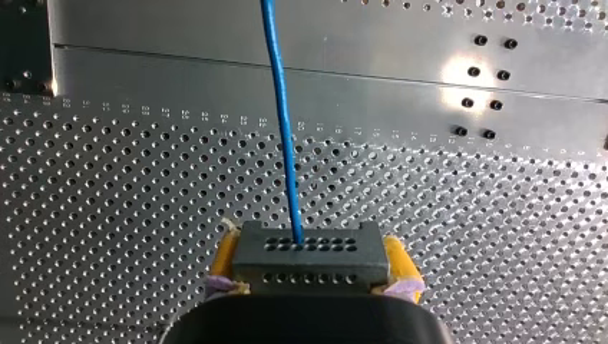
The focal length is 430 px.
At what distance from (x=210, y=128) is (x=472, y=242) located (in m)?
0.318

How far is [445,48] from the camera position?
426 mm

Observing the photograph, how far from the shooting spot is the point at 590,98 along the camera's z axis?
443 mm

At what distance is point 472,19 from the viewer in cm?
41.8

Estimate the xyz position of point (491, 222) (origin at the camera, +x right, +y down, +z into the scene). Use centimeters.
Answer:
(20.7, 4.4, 48.5)

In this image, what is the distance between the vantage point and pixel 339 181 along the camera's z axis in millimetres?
469

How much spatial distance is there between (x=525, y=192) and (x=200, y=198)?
14.03 inches

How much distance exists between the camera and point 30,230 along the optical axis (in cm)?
48.2

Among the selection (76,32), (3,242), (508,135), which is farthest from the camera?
(3,242)

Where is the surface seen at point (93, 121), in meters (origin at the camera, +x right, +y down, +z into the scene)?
(-0.218, -0.065, 0.447)

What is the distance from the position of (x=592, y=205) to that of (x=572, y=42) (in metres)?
0.181

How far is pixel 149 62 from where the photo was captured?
1.405 ft

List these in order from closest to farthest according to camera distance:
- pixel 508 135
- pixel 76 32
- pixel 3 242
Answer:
pixel 76 32, pixel 508 135, pixel 3 242

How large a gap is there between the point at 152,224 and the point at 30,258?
5.85 inches

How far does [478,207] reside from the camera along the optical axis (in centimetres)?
47.9

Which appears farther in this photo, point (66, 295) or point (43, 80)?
point (66, 295)

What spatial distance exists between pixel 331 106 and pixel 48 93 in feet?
0.931

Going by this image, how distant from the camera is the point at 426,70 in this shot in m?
0.433

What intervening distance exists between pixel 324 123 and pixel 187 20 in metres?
0.167

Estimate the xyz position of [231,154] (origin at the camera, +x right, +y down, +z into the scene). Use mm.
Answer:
(-79, -32, 460)

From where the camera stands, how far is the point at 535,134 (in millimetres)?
454

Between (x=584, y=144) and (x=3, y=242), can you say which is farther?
(x=3, y=242)

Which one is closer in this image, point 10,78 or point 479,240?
point 10,78
